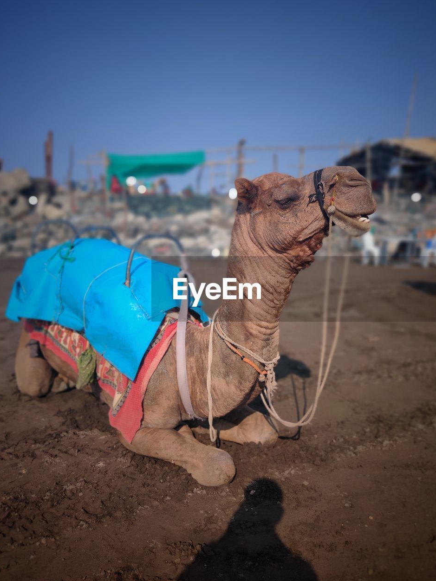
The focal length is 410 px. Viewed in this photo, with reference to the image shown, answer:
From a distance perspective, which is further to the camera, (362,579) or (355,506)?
(355,506)

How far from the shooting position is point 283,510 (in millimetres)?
2596

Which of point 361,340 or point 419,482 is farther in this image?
point 361,340

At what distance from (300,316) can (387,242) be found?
9.60m

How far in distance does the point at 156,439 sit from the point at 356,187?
215 centimetres

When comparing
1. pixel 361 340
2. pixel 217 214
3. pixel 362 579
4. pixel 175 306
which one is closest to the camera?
pixel 362 579

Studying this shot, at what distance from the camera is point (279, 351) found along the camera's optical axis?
591 centimetres

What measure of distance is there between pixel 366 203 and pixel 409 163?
77.8 ft

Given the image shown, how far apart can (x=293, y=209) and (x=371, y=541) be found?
194 centimetres

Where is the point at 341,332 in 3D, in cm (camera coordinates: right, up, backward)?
(213, -72, -707)

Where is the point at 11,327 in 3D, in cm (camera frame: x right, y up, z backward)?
(-338, -61, -668)

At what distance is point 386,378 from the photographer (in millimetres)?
4957

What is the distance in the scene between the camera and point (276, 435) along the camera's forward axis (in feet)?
11.0

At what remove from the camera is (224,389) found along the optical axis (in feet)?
8.95

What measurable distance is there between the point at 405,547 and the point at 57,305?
3123 millimetres

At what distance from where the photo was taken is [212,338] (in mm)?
2789

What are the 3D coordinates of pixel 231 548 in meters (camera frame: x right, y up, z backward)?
(0.07, -1.44, -2.28)

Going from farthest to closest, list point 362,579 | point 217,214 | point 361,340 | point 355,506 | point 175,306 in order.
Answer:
point 217,214 > point 361,340 > point 175,306 > point 355,506 > point 362,579

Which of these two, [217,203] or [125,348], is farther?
[217,203]

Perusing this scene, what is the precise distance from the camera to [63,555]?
2.22 m

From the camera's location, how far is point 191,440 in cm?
297

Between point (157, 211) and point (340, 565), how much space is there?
82.8 ft

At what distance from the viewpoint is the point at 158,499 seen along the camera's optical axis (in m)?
2.69
